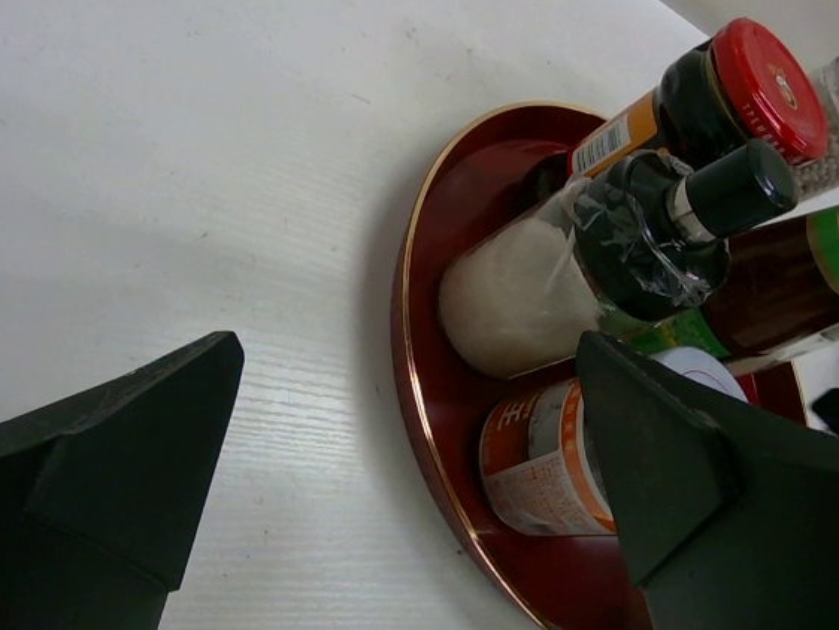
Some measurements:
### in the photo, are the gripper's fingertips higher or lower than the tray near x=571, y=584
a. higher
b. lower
a. higher

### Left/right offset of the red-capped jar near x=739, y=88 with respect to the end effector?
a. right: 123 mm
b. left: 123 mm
a. right: 123 mm

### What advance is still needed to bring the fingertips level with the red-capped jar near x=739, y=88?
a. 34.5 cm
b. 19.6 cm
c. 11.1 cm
c. 11.1 cm

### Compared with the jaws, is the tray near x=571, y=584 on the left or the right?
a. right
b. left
a. right

